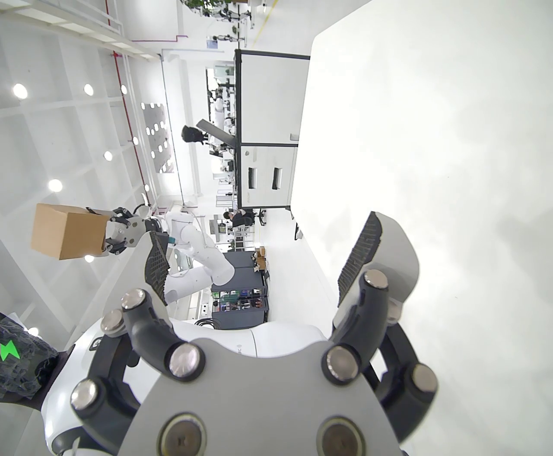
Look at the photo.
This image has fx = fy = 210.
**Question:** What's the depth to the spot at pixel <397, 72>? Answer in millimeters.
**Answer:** 296

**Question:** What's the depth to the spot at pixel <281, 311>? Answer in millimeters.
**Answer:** 4226

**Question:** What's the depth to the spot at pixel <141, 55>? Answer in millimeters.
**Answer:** 6339

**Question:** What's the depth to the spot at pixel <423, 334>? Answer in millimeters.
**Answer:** 269

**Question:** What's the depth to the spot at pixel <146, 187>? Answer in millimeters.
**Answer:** 7622

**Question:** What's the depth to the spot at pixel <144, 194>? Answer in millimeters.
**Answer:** 7603

